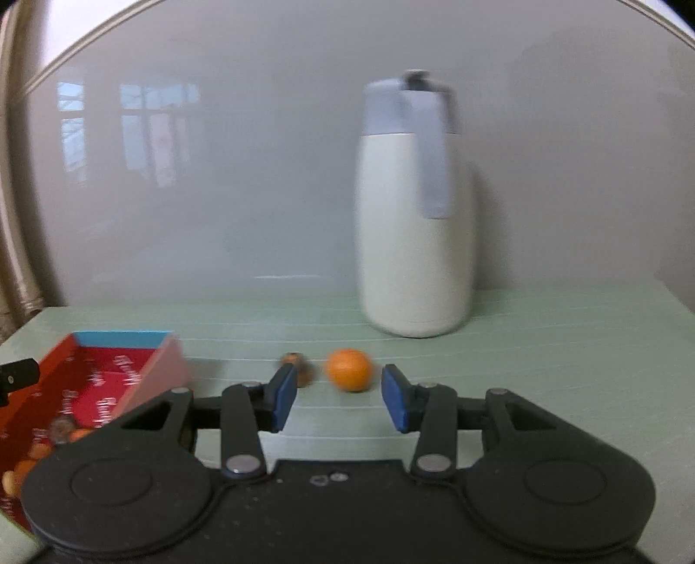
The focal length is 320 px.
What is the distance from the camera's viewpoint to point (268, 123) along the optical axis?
1.278ft

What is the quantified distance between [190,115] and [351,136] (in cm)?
24.4

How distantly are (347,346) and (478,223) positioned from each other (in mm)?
248

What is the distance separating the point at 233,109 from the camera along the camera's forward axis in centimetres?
38.4

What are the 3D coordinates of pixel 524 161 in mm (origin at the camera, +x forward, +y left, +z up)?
(366, -254, 183)

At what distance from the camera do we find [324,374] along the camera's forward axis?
0.307 metres

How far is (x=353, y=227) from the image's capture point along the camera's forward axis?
1.438ft

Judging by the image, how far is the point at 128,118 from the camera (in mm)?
395

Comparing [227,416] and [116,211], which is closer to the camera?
[227,416]

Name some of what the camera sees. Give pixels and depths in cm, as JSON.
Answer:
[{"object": "worktop", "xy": [565, 347], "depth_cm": 29.1}, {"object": "orange", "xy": [350, 370], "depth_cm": 26.7}, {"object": "white jug", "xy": [413, 217], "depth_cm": 28.8}]

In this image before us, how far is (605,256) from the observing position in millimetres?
397

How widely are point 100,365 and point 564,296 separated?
629 millimetres

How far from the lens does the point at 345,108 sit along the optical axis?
0.371m

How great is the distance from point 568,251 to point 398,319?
12.30 inches

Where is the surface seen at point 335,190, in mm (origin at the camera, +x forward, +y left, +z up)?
(420, 6, 139)

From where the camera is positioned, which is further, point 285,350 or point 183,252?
point 183,252

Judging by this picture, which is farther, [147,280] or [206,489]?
[147,280]

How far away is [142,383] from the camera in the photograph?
221 millimetres
